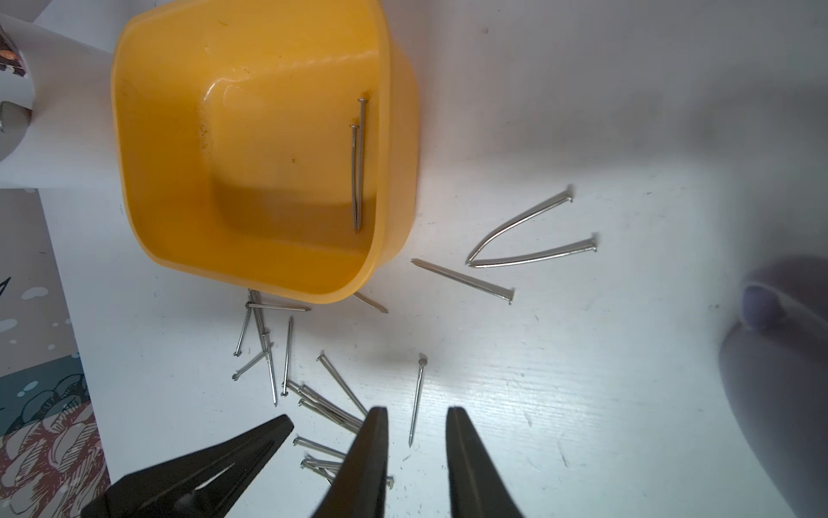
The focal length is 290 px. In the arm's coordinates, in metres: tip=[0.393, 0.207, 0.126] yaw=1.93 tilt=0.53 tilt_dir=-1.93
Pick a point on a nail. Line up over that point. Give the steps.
Nail: pixel (507, 294)
Going straight down, the gripper lands at: (484, 314)
Offset right in the image ≈ 0.015 m
Offset up in the image ≈ 0.016 m
Image right, in the arm's axes = (cos(yaw), sin(yaw)) = (cos(1.93), sin(1.93)) = (-0.352, 0.936)
Image up, in the arm's axes = (-sin(yaw), cos(yaw)) = (-0.936, -0.352)
Move = offset right × image right + offset up × image up = 0.015 × (-0.352, 0.936) + 0.016 × (-0.936, -0.352) = (-0.020, 0.008) m
Target = tip + move = (0.393, 0.207) + (-0.020, 0.008) = (0.373, 0.215) m
Distance to move = √((-0.020)² + 0.008²) = 0.022 m
Lined up before moving (within 0.02 m)? 0.022 ≥ 0.02, so no
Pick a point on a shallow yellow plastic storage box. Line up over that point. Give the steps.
Shallow yellow plastic storage box: pixel (239, 80)
Going straight down, the gripper lands at: (484, 314)
Offset right in the image ≈ -0.212 m
Offset up in the image ≈ 0.172 m
Image right, in the arm's axes = (cos(yaw), sin(yaw)) = (cos(1.93), sin(1.93)) = (-0.352, 0.936)
Image up, in the arm's axes = (-sin(yaw), cos(yaw)) = (-0.936, -0.352)
Move = offset right × image right + offset up × image up = -0.212 × (-0.352, 0.936) + 0.172 × (-0.936, -0.352) = (-0.086, -0.259) m
Target = tip + move = (0.393, 0.207) + (-0.086, -0.259) = (0.307, -0.052) m
Distance to move = √((-0.086)² + (-0.259)²) = 0.273 m
Lined up before moving (within 0.02 m)? 0.273 ≥ 0.02, so no
